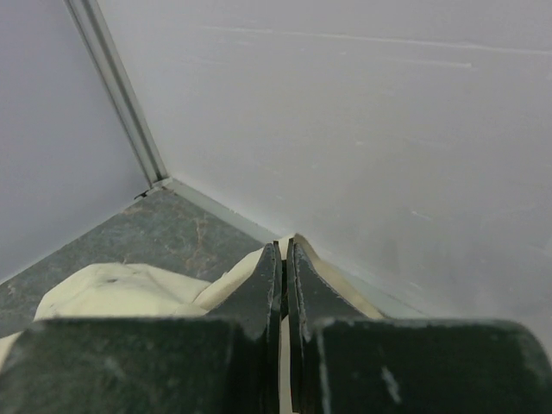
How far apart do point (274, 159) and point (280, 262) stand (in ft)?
0.960

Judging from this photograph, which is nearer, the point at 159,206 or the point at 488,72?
the point at 488,72

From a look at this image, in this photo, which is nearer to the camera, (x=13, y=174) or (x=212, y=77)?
(x=212, y=77)

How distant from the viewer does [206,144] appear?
501 mm

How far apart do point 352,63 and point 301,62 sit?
0.052 meters

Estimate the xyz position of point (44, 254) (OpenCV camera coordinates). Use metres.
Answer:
(-0.349, 0.071, 0.573)

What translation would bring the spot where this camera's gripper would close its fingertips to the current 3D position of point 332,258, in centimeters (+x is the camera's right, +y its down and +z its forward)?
(6.0, 4.1, 27.1)

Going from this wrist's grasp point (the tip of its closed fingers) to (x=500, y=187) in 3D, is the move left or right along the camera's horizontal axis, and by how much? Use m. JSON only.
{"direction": "right", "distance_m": 0.143}

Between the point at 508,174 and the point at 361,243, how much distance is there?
16.4 cm

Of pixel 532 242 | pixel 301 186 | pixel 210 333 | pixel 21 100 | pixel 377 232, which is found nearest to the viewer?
pixel 210 333

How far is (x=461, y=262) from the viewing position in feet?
0.960

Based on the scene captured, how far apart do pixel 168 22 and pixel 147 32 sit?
56 millimetres

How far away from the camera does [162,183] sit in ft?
2.079

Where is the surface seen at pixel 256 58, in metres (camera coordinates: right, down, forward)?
(-0.018, -0.138, 0.347)

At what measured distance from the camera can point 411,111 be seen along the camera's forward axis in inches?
10.16

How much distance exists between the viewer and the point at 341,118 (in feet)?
1.013

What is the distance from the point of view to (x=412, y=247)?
323mm

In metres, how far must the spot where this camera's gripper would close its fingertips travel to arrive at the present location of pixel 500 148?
0.165

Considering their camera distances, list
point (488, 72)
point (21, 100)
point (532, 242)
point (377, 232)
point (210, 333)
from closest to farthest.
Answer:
point (210, 333), point (488, 72), point (532, 242), point (377, 232), point (21, 100)

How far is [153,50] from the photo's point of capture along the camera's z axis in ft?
1.562

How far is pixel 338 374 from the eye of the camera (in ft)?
0.102

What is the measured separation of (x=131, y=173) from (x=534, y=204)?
0.570 meters

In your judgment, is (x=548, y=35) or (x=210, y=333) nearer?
(x=210, y=333)

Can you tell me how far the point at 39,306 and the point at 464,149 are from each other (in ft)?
1.408

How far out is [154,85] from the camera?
1.711 feet

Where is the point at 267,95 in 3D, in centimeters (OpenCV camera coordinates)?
(-0.8, -10.8, 36.3)

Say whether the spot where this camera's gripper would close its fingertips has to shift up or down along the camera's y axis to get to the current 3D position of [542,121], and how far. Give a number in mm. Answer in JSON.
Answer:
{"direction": "up", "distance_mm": 65}
